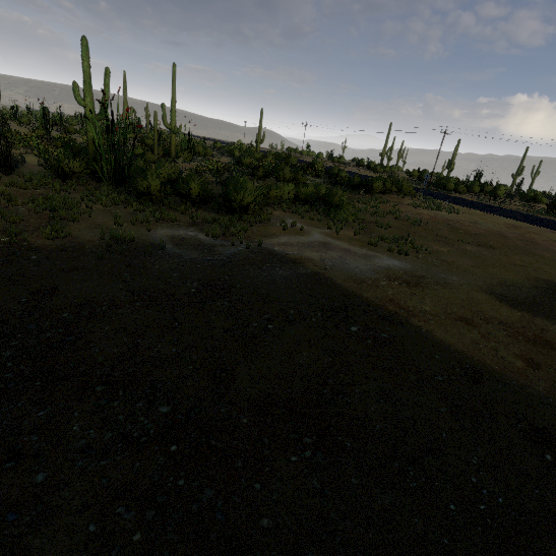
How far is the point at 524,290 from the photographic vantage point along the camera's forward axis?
11724 mm

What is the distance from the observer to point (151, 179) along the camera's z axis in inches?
650

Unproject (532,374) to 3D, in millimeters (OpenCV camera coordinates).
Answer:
(5506, 2089, 6849)

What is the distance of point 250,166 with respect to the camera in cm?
3938

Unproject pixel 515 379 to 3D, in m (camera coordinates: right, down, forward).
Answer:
(4.95, 2.11, 6.60)

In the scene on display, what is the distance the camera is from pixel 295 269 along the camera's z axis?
433 inches

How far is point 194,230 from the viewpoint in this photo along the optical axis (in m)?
14.0

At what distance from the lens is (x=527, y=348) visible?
787 cm

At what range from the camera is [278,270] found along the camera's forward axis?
10718 mm

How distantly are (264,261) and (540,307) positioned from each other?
30.4 ft

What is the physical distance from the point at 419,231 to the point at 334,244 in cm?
777

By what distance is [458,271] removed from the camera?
12948mm

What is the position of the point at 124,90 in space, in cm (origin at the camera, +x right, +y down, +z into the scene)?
(-2468, -3020, 5306)

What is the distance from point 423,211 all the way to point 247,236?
1796 cm

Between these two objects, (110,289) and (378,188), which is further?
(378,188)

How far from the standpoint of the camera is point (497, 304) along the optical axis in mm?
10128

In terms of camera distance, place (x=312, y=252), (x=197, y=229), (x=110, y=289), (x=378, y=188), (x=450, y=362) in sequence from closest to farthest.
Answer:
(x=450, y=362)
(x=110, y=289)
(x=312, y=252)
(x=197, y=229)
(x=378, y=188)

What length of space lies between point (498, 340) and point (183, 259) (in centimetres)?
929

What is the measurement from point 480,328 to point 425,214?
18.5 m

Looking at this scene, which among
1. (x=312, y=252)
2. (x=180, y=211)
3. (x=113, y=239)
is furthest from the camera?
(x=180, y=211)

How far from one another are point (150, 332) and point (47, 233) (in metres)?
7.02

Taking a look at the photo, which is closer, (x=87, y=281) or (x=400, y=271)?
(x=87, y=281)

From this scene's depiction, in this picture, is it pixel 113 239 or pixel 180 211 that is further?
pixel 180 211
